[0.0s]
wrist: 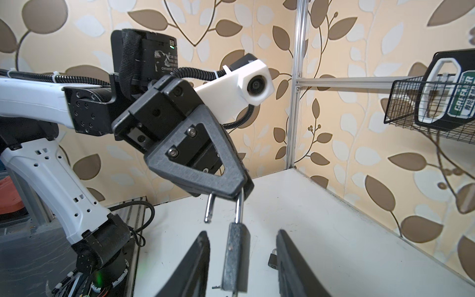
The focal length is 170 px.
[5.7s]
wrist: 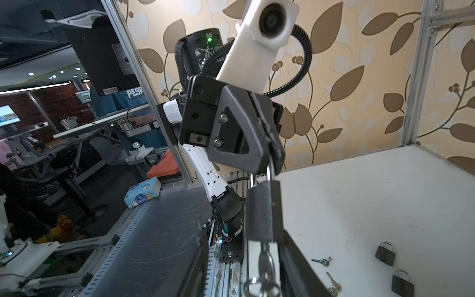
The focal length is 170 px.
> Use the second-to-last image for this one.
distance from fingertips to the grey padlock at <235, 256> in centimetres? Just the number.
1.2
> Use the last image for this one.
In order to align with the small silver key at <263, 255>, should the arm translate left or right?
right
